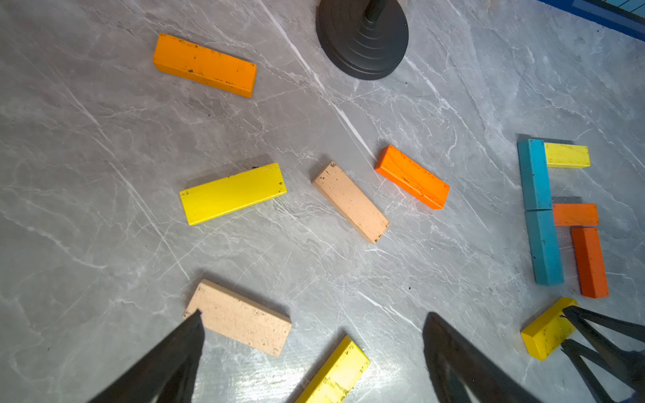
<question>Is the distance from the camera to the point at (310, 374) smaller than the distance from the camera to the point at (418, 45)?
(A) No
(B) Yes</question>
<answer>(B) Yes</answer>
<question>Does the camera see the point at (450, 37) at a greater distance than the point at (246, 136)?
(A) No
(B) Yes</question>
<answer>(B) Yes</answer>
<question>Along the viewing direction, how far away is the point at (375, 112)?
(A) 50.0 centimeters
(B) 174.5 centimeters
(C) 26.8 centimeters
(D) 93.4 centimeters</question>
<answer>(C) 26.8 centimeters</answer>
<question>Find the distance between the point at (110, 307) and the camera.
(A) 27.2 centimeters
(B) 18.5 centimeters
(C) 12.6 centimeters</question>
<answer>(B) 18.5 centimeters</answer>
<question>What distance is the point at (289, 366) from the camera at?
(A) 43.9 centimeters
(B) 90.3 centimeters
(C) 185.5 centimeters
(D) 21.4 centimeters</question>
<answer>(D) 21.4 centimeters</answer>
<question>Please determine how far apart the point at (375, 112) and the point at (418, 45) are.
(A) 17.7 centimeters
(B) 41.4 centimeters
(C) 27.1 centimeters
(D) 11.6 centimeters</question>
<answer>(D) 11.6 centimeters</answer>
